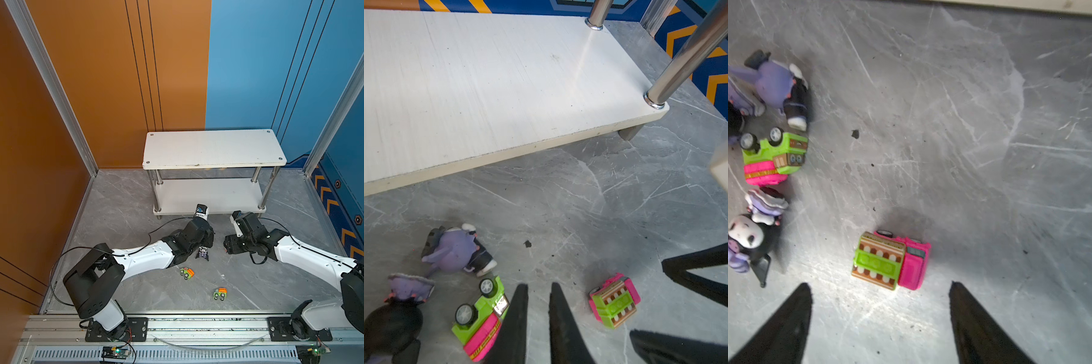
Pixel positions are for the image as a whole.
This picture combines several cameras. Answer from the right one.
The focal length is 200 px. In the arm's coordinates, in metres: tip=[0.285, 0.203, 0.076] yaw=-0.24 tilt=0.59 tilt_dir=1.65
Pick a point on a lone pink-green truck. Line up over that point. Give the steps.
Lone pink-green truck: at (891, 261)
Spot straight below the gripper: (888, 269)
Offset right in the picture ≈ 0.002 m
Offset up in the picture ≈ 0.004 m
Picture right, in the arm's axes = (cos(yaw), sin(yaw)) = (cos(-0.24), sin(-0.24)) = (0.971, -0.238)
Picture up, in the arm's axes = (-sin(yaw), cos(yaw)) = (0.238, 0.971)
Move = offset right × picture right + offset up × picture up = 0.002 × (0.971, -0.238) + 0.004 × (0.238, 0.971) = (0.003, 0.003) m
Goal = tip + move = (0.285, 0.203) + (0.003, 0.003) = (0.288, 0.206) m
Length of the move = √(0.003² + 0.003²) = 0.004 m
Lined up to begin with (within 0.02 m)? 0.004 < 0.02, so yes
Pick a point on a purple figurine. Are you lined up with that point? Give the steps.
Purple figurine: at (778, 83)
Spot straight below the gripper: (888, 269)
Offset right in the picture ≈ -0.082 m
Offset up in the picture ≈ 0.120 m
Picture right, in the arm's axes = (cos(yaw), sin(yaw)) = (cos(-0.24), sin(-0.24)) = (0.971, -0.238)
Picture up, in the arm's axes = (-sin(yaw), cos(yaw)) = (0.238, 0.971)
Move = offset right × picture right + offset up × picture up = -0.082 × (0.971, -0.238) + 0.120 × (0.238, 0.971) = (-0.051, 0.136) m
Goal = tip + move = (0.285, 0.203) + (-0.051, 0.136) = (0.234, 0.339) m
Length of the move = √((-0.051)² + 0.136²) = 0.145 m
Lined up (within 0.02 m)? 0.145 ≥ 0.02, so no
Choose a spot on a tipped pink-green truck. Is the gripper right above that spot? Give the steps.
Tipped pink-green truck: at (773, 158)
Spot straight below the gripper: (888, 269)
Offset right in the picture ≈ -0.089 m
Offset up in the picture ≈ 0.069 m
Picture right, in the arm's axes = (cos(yaw), sin(yaw)) = (cos(-0.24), sin(-0.24)) = (0.971, -0.238)
Picture up, in the arm's axes = (-sin(yaw), cos(yaw)) = (0.238, 0.971)
Move = offset right × picture right + offset up × picture up = -0.089 × (0.971, -0.238) + 0.069 × (0.238, 0.971) = (-0.070, 0.088) m
Goal = tip + move = (0.285, 0.203) + (-0.070, 0.088) = (0.215, 0.291) m
Length of the move = √((-0.070)² + 0.088²) = 0.112 m
Lined up (within 0.02 m)? 0.112 ≥ 0.02, so no
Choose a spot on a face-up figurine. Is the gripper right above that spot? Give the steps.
Face-up figurine: at (749, 236)
Spot straight below the gripper: (888, 269)
Offset right in the picture ≈ -0.103 m
Offset up in the picture ≈ 0.015 m
Picture right, in the arm's axes = (cos(yaw), sin(yaw)) = (cos(-0.24), sin(-0.24)) = (0.971, -0.238)
Picture up, in the arm's axes = (-sin(yaw), cos(yaw)) = (0.238, 0.971)
Move = offset right × picture right + offset up × picture up = -0.103 × (0.971, -0.238) + 0.015 × (0.238, 0.971) = (-0.096, 0.039) m
Goal = tip + move = (0.285, 0.203) + (-0.096, 0.039) = (0.189, 0.242) m
Length of the move = √((-0.096)² + 0.039²) = 0.104 m
Lined up (within 0.02 m)? 0.104 ≥ 0.02, so no
